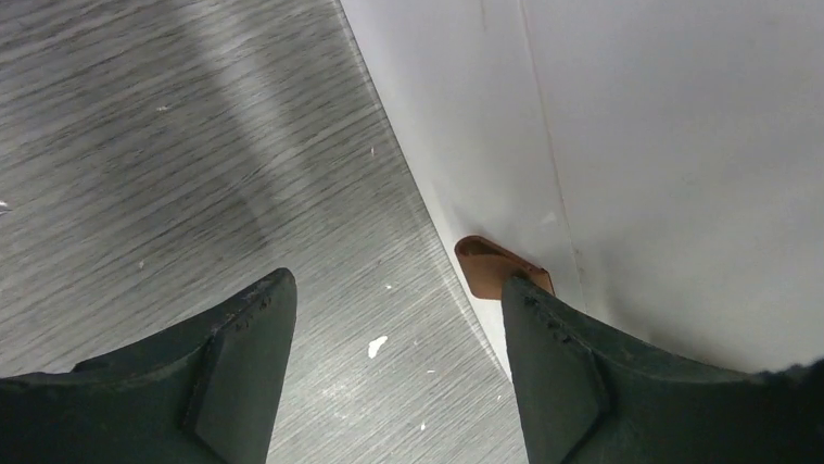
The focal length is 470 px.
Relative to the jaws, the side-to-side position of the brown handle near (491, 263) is 30 mm to the right.
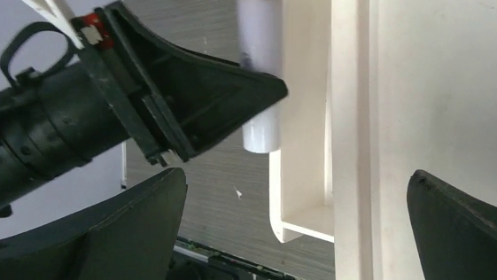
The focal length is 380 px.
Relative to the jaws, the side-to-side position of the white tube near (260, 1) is 24 mm to the left.
